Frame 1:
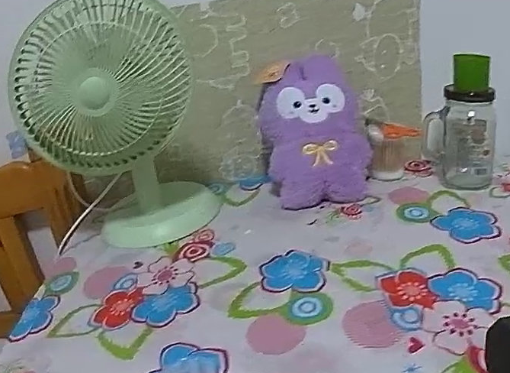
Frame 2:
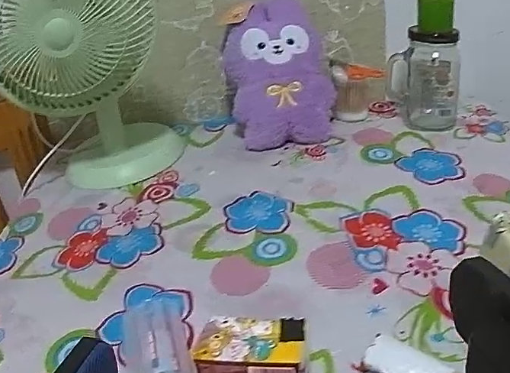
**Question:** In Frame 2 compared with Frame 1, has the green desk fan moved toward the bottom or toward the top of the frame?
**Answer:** Toward the top

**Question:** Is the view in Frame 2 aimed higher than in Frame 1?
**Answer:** No

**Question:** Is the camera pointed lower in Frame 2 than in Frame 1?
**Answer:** Yes

